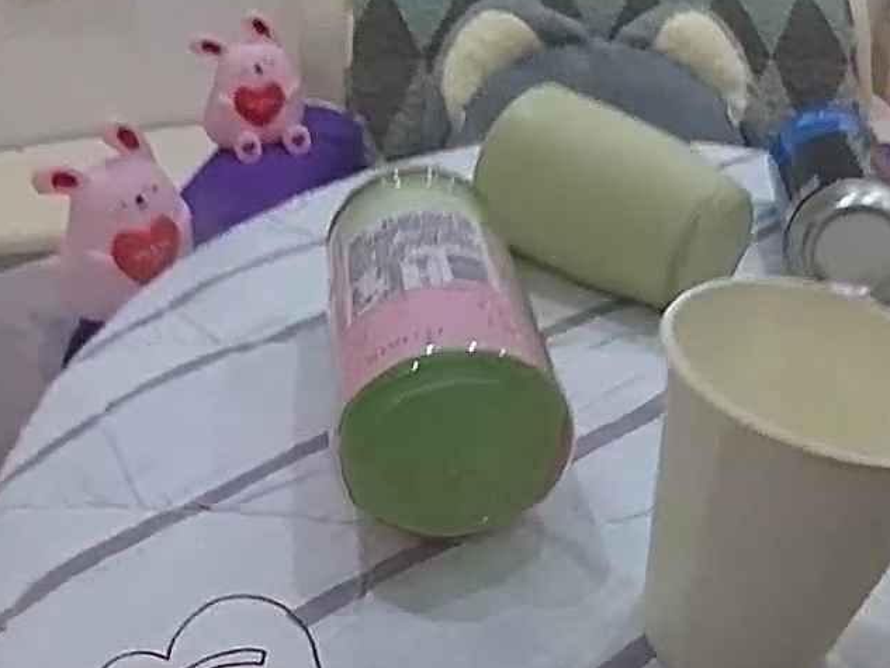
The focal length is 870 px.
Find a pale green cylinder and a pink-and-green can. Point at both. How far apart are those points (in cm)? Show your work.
Pale green cylinder: pixel (605, 213), depth ≈ 33.5 cm
Pink-and-green can: pixel (443, 367), depth ≈ 21.6 cm
Gap across the image ≈ 9.3 cm
Depth gap = 33.5 - 21.6 = 11.9 cm
Distance = sqrt(gap across the image^2 + depth gap^2) = sqrt(9.3^2 + 11.9^2) = 15.1 cm
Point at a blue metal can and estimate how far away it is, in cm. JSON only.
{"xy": [851, 206], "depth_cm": 33.4}
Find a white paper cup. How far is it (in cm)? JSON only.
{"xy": [781, 494], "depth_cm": 15.9}
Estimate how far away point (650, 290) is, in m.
0.339
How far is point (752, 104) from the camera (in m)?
0.951
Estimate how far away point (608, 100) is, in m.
0.895
